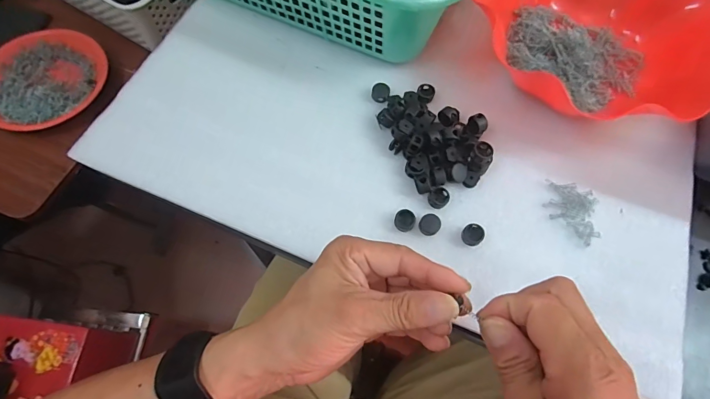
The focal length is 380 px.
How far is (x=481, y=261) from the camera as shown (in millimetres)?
307

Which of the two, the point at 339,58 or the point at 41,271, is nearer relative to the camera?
the point at 339,58

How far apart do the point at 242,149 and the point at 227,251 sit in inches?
31.76

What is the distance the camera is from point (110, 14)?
601mm

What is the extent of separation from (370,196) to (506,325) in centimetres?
15.7

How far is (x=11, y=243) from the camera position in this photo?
0.729 m

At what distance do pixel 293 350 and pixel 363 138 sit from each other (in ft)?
0.651

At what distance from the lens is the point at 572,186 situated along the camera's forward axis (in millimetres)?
332

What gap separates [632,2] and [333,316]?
1.408ft

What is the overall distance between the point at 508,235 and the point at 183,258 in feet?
3.027

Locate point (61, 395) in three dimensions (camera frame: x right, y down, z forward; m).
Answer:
(-0.201, 0.134, 0.259)

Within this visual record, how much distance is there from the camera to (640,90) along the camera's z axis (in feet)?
1.262

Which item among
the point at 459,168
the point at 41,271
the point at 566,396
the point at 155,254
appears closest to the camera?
the point at 566,396

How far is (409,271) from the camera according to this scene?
0.234 m

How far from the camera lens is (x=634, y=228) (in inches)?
12.56

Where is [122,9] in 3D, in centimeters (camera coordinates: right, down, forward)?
(-34.1, -27.9, 55.4)

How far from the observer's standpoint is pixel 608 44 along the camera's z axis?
391 millimetres

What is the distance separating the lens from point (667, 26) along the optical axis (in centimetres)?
36.7

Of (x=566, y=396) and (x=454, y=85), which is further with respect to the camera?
(x=454, y=85)

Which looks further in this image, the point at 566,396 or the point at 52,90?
the point at 52,90

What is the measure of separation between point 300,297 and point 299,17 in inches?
11.13

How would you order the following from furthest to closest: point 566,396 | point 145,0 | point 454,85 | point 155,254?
1. point 155,254
2. point 145,0
3. point 454,85
4. point 566,396

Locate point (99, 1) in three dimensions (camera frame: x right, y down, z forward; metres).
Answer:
(-0.398, -0.309, 0.589)
